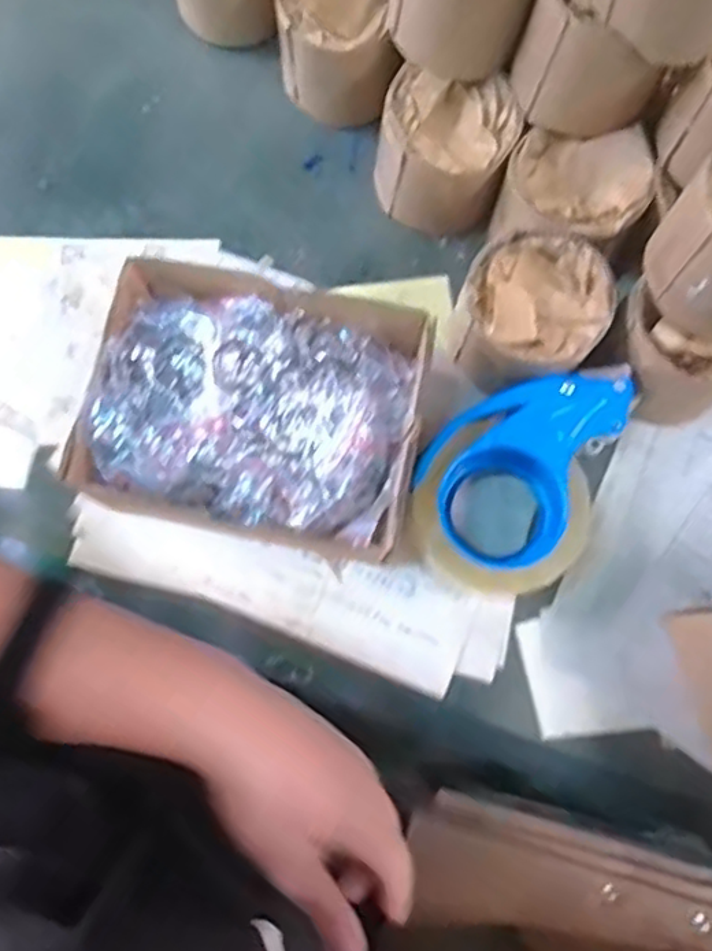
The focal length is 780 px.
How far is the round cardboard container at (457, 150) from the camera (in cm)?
55.3
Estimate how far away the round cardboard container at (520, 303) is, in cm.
52.0
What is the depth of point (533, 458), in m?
0.482
